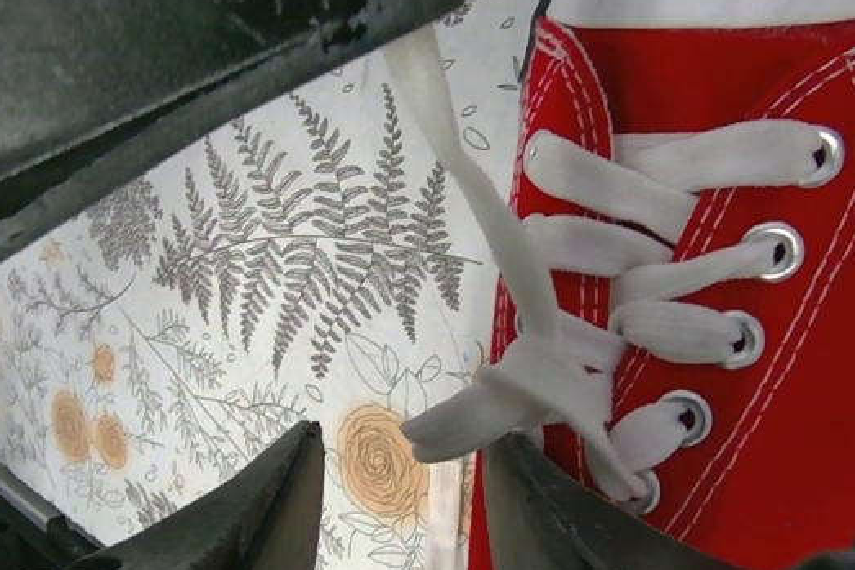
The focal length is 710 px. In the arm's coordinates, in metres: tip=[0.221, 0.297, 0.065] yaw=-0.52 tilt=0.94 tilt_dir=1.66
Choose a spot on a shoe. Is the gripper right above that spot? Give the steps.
Shoe: pixel (777, 159)
Where the gripper would land: (540, 389)
Offset right in the image ≈ 0.066 m
Offset up in the image ≈ 0.054 m
Image right, in the arm's axes = (cos(yaw), sin(yaw)) = (cos(-0.52), sin(-0.52)) = (0.868, -0.497)
Image up, in the arm's axes = (-sin(yaw), cos(yaw)) = (0.497, 0.868)
Move = offset right * image right + offset up * image up = 0.066 * (0.868, -0.497) + 0.054 * (0.497, 0.868) = (0.084, 0.014) m
New position = tip + move = (0.221, 0.297) + (0.084, 0.014) = (0.305, 0.311) m
Length of the move = sqrt(0.084^2 + 0.014^2) = 0.085 m
Lined up (within 0.02 m)? 0.085 >= 0.02, so no
